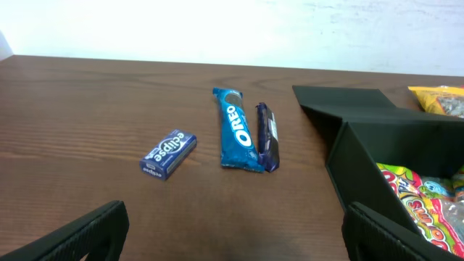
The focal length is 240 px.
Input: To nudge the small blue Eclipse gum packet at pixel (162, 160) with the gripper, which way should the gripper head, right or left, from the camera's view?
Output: left
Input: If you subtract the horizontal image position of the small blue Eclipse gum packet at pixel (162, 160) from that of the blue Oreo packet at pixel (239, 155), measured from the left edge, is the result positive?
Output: yes
